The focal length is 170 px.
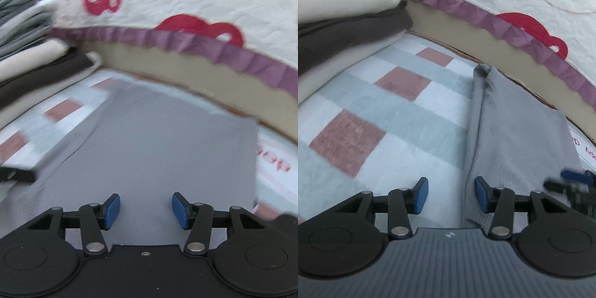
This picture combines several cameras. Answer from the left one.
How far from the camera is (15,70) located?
244mm

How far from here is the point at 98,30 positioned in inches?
14.26

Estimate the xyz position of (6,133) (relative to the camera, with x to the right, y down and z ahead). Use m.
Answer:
(-0.295, -0.038, 0.264)

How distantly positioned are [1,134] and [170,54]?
39.0cm

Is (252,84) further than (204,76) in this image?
No

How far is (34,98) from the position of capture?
0.998 feet

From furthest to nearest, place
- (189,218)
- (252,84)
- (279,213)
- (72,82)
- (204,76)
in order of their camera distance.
1. (72,82)
2. (204,76)
3. (252,84)
4. (279,213)
5. (189,218)

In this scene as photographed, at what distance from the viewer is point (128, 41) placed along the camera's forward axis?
0.343 meters

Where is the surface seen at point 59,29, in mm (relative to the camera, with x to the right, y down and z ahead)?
(-294, -407, 415)

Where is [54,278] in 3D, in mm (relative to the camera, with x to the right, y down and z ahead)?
(-28, 38, 34)

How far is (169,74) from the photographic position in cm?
34.9

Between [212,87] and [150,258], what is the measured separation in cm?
32.8

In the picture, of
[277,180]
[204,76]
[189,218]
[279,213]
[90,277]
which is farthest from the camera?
[204,76]

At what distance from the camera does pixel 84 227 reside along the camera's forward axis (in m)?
0.067

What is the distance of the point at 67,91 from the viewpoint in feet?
1.200

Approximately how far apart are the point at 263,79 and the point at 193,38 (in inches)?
5.71

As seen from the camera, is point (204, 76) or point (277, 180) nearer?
point (277, 180)

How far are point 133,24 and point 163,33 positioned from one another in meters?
0.080

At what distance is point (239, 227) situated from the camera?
0.215 feet

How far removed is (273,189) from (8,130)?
494mm

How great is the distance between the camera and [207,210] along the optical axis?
89 millimetres

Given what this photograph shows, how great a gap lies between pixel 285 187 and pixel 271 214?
2.51 inches

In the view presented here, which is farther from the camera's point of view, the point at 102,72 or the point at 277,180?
the point at 102,72
